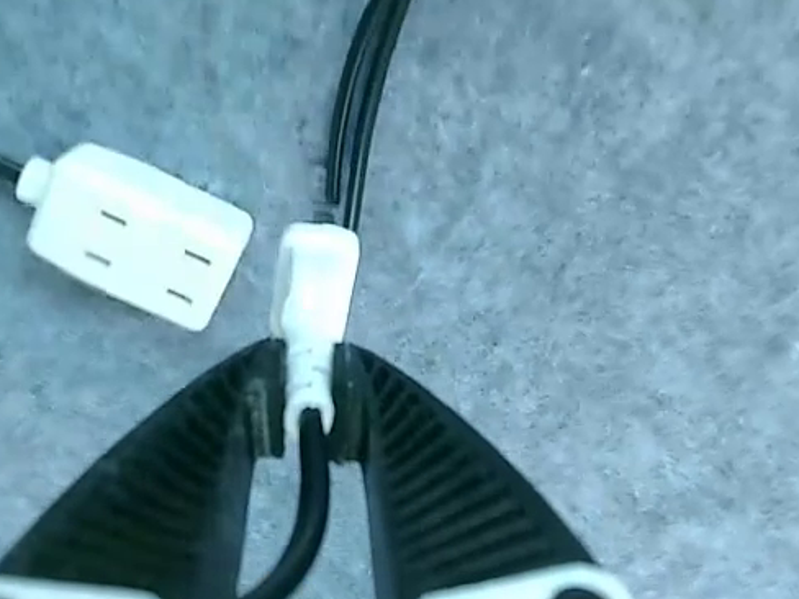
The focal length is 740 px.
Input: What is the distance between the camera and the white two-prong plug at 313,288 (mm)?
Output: About 138 mm.
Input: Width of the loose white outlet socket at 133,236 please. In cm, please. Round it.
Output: Just about 3 cm.
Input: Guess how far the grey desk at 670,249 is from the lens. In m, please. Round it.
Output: About 0.20 m from the camera.
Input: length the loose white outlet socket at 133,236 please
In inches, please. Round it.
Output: It's about 2 in long.
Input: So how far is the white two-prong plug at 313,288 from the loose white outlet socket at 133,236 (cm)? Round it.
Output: The distance is about 7 cm.
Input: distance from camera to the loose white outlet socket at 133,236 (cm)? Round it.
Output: The depth is 18 cm.
